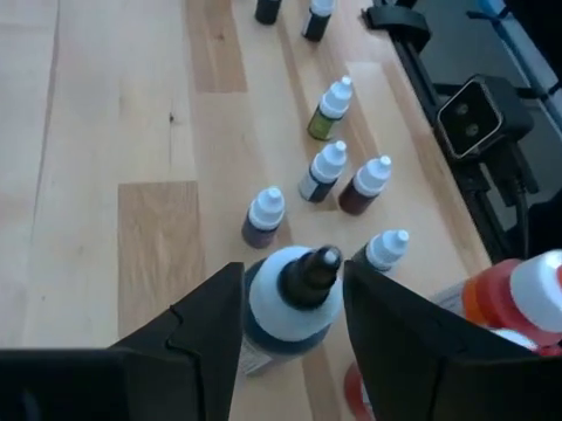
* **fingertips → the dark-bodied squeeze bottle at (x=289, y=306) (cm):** 0.8
